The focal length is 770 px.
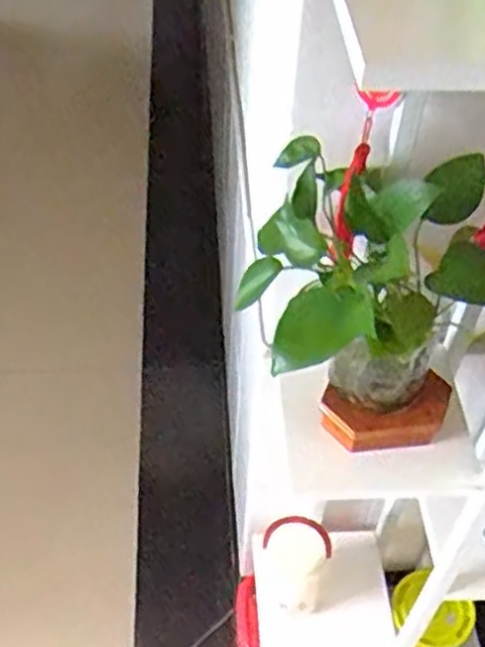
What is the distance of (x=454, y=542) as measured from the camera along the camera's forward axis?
0.869 m

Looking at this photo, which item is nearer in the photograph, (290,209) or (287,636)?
(290,209)

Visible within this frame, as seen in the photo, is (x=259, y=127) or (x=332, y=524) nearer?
(x=332, y=524)

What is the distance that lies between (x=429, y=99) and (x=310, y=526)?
636 mm

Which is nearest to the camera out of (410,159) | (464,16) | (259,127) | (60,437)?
(464,16)

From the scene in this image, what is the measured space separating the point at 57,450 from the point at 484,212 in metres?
1.578

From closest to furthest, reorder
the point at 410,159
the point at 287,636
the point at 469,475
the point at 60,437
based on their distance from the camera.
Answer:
the point at 410,159
the point at 469,475
the point at 287,636
the point at 60,437

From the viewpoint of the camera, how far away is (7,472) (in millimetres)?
2153

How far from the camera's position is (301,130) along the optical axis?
725 mm

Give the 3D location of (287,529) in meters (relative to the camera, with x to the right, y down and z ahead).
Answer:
(0.065, 0.299, 1.099)

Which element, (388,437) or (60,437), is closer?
(388,437)

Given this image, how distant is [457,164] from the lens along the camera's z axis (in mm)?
708

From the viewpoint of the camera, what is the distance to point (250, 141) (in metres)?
1.327

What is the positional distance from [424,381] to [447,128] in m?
0.241

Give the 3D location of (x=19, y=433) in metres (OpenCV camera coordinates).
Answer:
(-0.659, 0.323, 2.235)

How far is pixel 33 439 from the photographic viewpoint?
7.081 feet

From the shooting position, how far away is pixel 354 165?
73.5 centimetres

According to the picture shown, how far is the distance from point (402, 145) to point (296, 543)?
2.010 feet

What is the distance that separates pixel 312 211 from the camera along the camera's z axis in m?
0.730

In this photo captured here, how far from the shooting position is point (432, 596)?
946mm

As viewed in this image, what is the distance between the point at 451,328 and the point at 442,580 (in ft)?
1.030

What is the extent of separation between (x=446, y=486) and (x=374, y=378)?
0.150m

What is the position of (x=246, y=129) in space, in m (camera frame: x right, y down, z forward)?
(0.006, -0.324, 1.317)
